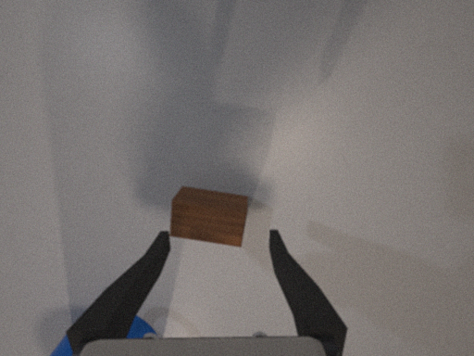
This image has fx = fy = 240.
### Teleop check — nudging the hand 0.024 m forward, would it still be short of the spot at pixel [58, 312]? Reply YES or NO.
YES

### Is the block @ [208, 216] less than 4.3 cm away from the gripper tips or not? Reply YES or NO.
YES

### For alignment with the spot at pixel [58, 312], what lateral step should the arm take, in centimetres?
left by 16.4 cm

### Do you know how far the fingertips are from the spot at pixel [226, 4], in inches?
5.6 in

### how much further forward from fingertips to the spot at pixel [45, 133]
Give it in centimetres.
5.4 cm

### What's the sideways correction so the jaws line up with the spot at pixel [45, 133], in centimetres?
left by 13.0 cm

